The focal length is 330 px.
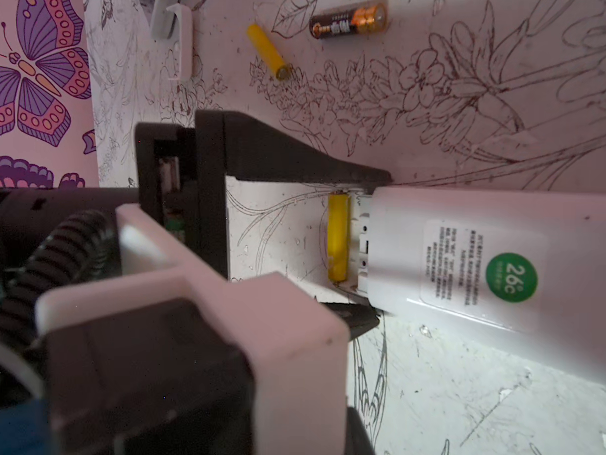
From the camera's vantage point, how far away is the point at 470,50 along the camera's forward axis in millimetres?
130

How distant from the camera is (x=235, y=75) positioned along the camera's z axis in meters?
0.25

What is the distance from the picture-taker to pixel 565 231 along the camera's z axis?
0.321 ft

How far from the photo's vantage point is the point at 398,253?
0.14 m

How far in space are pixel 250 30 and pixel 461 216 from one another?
175 millimetres

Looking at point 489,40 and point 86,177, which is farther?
point 86,177

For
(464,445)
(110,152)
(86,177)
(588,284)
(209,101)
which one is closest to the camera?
(588,284)

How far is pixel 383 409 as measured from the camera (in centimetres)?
18.0

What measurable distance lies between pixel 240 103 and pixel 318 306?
0.739 feet

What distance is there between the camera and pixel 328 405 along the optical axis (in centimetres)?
5.3

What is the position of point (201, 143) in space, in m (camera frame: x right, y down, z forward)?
(-0.034, -0.026, 0.114)

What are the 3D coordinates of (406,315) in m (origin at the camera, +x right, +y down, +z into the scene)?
(0.046, 0.036, 0.145)

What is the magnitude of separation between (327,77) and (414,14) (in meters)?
0.05

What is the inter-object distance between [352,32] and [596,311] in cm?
14.4

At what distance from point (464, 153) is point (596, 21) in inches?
2.05

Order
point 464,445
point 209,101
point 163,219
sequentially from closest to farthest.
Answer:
point 163,219 → point 464,445 → point 209,101

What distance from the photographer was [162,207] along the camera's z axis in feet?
0.39

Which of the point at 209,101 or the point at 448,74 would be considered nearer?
the point at 448,74

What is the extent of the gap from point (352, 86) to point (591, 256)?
0.12m

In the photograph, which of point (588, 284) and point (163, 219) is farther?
point (163, 219)

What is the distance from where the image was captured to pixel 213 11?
26.8cm

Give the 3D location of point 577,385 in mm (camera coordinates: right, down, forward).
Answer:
(97, 52, 114)

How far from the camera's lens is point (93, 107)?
0.58 metres
